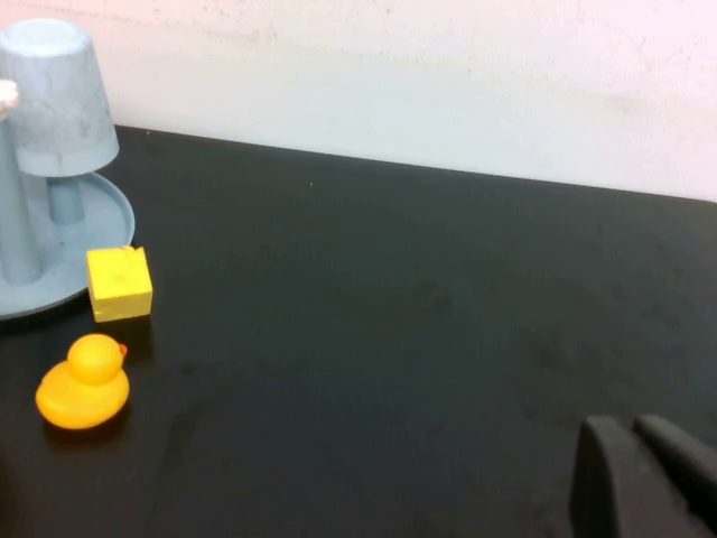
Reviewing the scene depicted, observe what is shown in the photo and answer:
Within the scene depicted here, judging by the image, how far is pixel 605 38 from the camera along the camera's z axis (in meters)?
0.491

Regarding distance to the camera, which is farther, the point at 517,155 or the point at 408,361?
the point at 517,155

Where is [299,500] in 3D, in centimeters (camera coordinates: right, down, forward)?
(-2.3, 10.2, 31.1)

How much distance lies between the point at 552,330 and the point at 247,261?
198 mm

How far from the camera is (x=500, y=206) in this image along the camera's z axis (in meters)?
0.527

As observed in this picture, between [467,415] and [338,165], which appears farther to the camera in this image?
[338,165]

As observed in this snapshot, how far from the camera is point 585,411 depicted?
38.3 centimetres

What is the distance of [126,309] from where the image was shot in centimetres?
37.1

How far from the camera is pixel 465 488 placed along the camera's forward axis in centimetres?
33.1

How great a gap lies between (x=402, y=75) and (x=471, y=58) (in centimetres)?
5.1

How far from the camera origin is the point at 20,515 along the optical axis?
283 millimetres

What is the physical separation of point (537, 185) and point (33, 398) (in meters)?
0.408

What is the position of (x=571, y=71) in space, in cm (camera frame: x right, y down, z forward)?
(16.5, -15.3, 50.8)

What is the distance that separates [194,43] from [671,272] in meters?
0.385

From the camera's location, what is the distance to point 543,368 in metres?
0.402

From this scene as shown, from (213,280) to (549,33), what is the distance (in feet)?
0.976

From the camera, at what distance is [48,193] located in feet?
1.346

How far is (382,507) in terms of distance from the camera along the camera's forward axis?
0.316 meters

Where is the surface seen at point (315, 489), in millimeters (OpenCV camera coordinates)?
(-16, 99, 316)

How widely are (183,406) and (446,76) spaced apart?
1.037 feet

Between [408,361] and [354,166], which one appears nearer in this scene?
[408,361]
